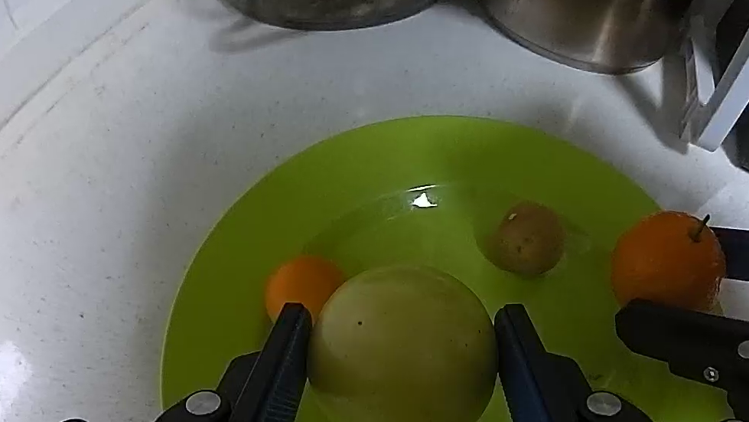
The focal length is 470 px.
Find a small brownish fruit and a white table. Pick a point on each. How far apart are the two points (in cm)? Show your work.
Small brownish fruit: pixel (523, 237), depth ≈ 17.5 cm
White table: pixel (24, 211), depth ≈ 19.7 cm
Difference in the image plane ≈ 25.3 cm
Depth difference = 19.7 − 17.5 = 2.2 cm
Total distance = √(difference in the image plane² + depth difference²) = √(25.3² + 2.2²) = 25.4 cm
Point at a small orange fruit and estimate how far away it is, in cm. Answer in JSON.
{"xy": [300, 279], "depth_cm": 15.3}
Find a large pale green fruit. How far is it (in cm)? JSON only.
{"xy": [399, 355], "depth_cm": 9.2}
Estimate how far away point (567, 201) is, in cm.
20.2
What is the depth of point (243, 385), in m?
0.080
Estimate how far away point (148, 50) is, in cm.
27.6
